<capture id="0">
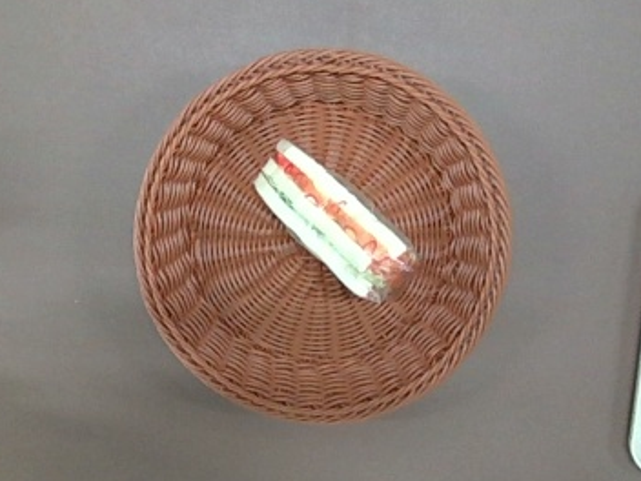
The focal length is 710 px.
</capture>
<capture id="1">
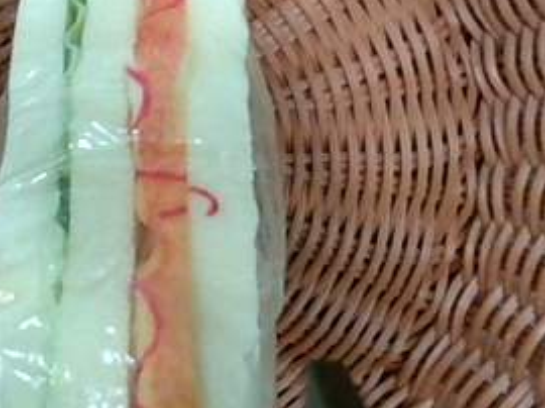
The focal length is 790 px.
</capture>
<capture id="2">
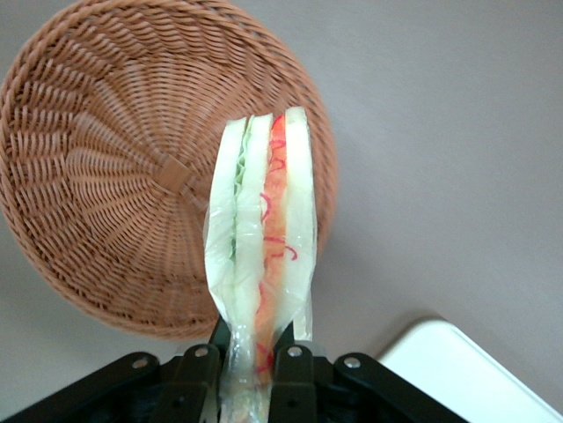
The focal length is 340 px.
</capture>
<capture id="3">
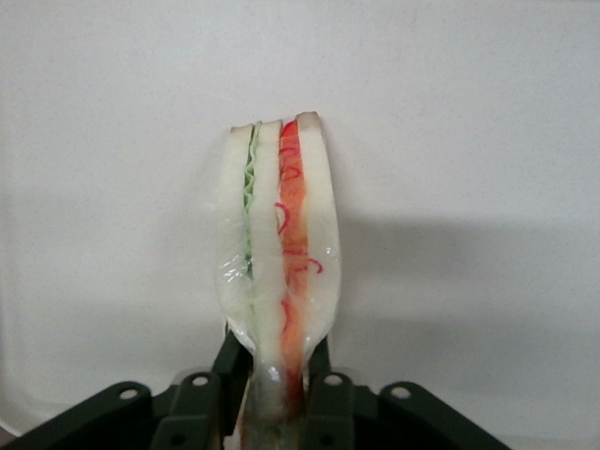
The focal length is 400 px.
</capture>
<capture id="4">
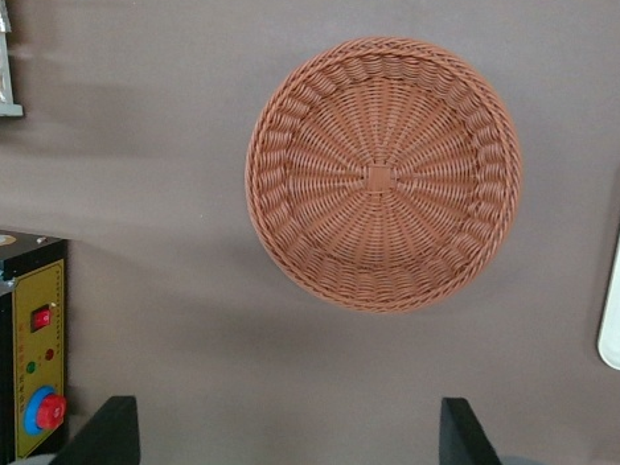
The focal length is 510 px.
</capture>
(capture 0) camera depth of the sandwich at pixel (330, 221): 50.7 centimeters
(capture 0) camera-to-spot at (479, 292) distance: 56.3 centimeters
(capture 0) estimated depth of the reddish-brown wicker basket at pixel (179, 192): 56.9 centimeters
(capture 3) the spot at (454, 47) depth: 19.5 centimeters
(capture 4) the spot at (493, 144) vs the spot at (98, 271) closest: the spot at (493, 144)
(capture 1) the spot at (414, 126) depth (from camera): 22.2 centimeters
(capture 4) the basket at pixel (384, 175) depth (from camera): 58.3 centimeters
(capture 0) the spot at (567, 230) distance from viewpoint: 60.9 centimeters
